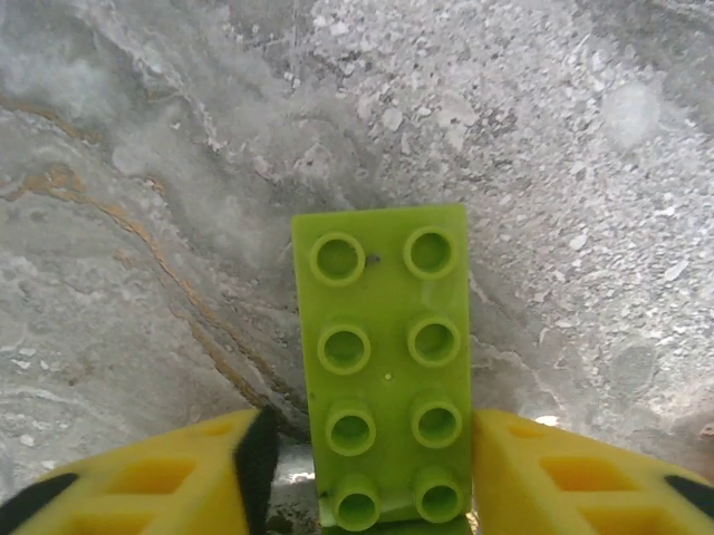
The camera sees the spot at pixel (129,178) at a depth of 8 cm.
The camera sees the spot at pixel (478,49) at a depth of 8 cm.
The camera sees the spot at pixel (638,356) at a depth of 10 cm.
